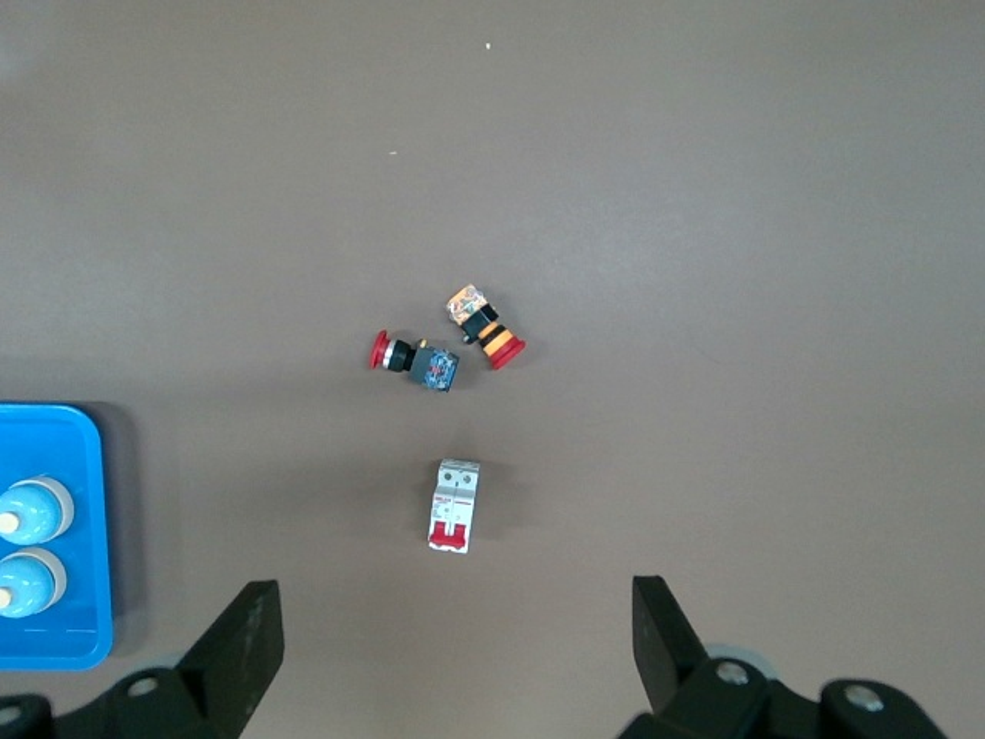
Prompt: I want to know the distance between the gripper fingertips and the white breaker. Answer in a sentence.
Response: It measures 35.9 cm.

